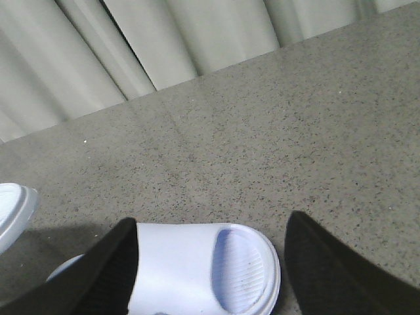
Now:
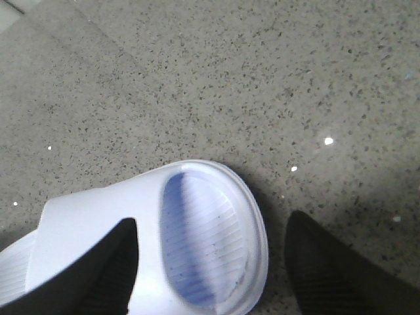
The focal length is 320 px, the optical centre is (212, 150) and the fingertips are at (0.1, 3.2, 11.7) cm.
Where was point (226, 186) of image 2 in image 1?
[260, 242]
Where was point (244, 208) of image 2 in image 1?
[269, 258]
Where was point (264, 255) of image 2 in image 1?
[277, 288]
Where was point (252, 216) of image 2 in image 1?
[273, 264]
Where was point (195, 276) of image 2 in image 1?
[225, 299]
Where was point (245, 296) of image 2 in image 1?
[259, 312]
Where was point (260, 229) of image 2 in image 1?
[277, 272]
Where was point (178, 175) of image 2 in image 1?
[226, 231]
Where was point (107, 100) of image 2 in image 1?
[180, 173]
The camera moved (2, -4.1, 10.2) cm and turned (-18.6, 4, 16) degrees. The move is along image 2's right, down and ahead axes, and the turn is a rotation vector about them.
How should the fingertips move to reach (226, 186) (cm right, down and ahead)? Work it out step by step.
Same point in image 1: (260, 242)
Lens distortion: small
Corrected for the turn = (260, 242) rotated by (18.6, -4, -16) degrees = (245, 124)
Shift in y = 124 - 186 = -62 px
Pixels from centre = 124 - 150 = -26 px
Depth = (focal length * move down - pixels from centre * move ahead) / shift = (320 * (-4.1) - (-26) * 10.2) / (-62) = (-1312 - (-265.2)) / (-62) = -1046.8 / (-62) = 16.9 cm
Right of the camera = (x - centre x) * depth / focal length = (226 - 212) * 16.9 / 320 = 0.7 cm
Down from the camera = (y - centre y) * depth / focal length = (186 - 150) * 16.9 / 320 = 1.9 cm
From the fingertips = (right, down, depth) - fingertips = (0.7, 1.9, 16.9) - (0.1, 3.2, 11.7) = (0.6, -1.3, 5.2) cm
If I closed now, would that point be between the fingertips? no
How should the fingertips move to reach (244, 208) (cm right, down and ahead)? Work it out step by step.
Same point in image 1: (269, 258)
Lens distortion: small
Corrected for the turn = (269, 258) rotated by (18.6, -4, -16) degrees = (256, 135)
Shift in y = 135 - 208 = -73 px
Pixels from centre = 135 - 150 = -15 px
Depth = (focal length * move down - pixels from centre * move ahead) / shift = (320 * (-4.1) - (-15) * 10.2) / (-73) = (-1312 - (-153)) / (-73) = -1159 / (-73) = 15.9 cm
Right of the camera = (x - centre x) * depth / focal length = (244 - 212) * 15.9 / 320 = 1.6 cm
Down from the camera = (y - centre y) * depth / focal length = (208 - 150) * 15.9 / 320 = 2.9 cm
From the fingertips = (right, down, depth) - fingertips = (1.6, 2.9, 15.9) - (0.1, 3.2, 11.7) = (1.5, -0.3, 4.2) cm
If I closed now, would that point be between the fingertips? no
